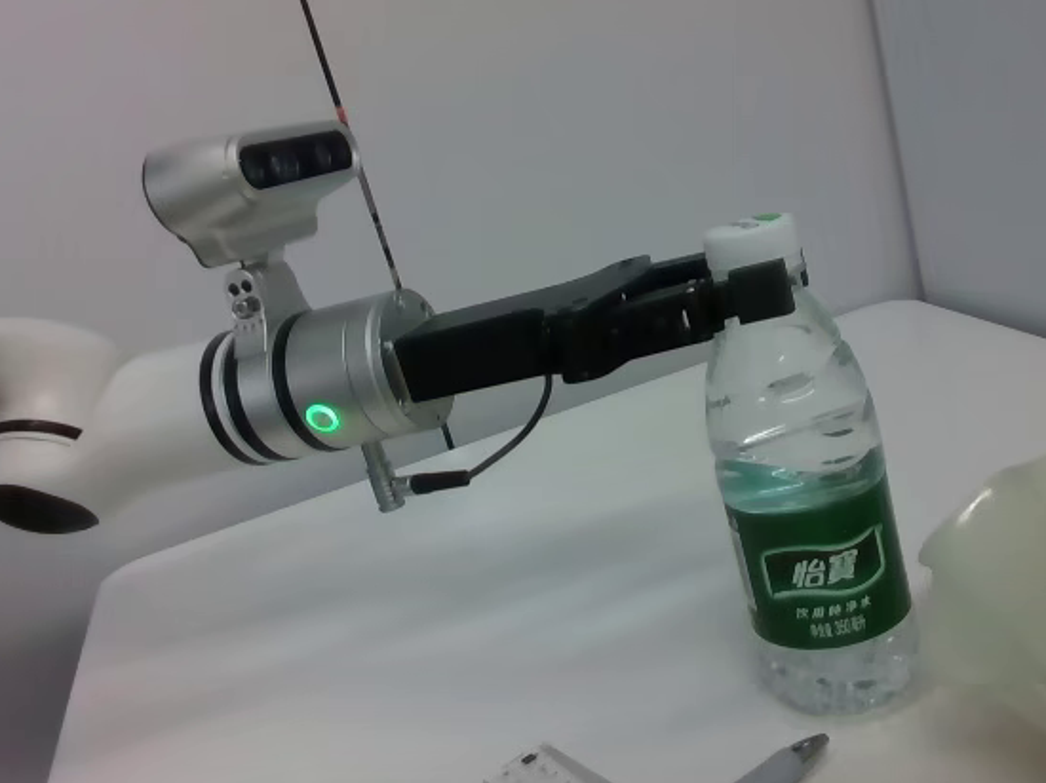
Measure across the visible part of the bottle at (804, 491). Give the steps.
Actual span ≈ 18.2 cm
Edges: (750, 219), (849, 711)
Span in pixels = sqrt((849 - 750)^2 + (711 - 219)^2) = 502 px
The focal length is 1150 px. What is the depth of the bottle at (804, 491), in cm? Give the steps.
Distance from the camera = focal length * actual span / span in pixels = 1150 * 18.2 / 502 = 41.7 cm
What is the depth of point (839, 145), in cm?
82.9
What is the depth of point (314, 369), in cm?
43.5
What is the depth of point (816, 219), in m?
0.84
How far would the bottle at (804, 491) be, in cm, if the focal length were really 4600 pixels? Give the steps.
Distance from the camera = focal length * actual span / span in pixels = 4600 * 18.2 / 502 = 166.8 cm
